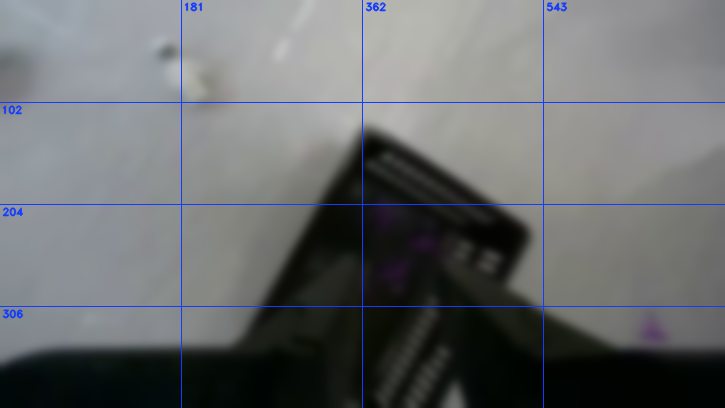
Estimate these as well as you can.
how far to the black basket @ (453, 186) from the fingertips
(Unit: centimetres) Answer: 9 cm
